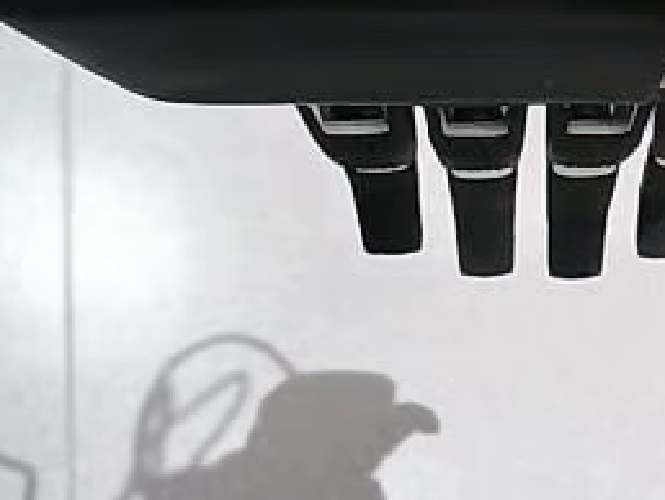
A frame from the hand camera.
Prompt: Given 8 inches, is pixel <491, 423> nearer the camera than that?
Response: no

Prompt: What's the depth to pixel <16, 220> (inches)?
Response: ~21.2 inches

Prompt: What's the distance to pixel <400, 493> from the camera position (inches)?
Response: ~19.3 inches

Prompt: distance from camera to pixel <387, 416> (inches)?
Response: ~19.7 inches

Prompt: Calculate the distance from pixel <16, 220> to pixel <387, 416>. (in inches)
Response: ~9.3 inches

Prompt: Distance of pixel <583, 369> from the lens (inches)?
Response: ~19.7 inches

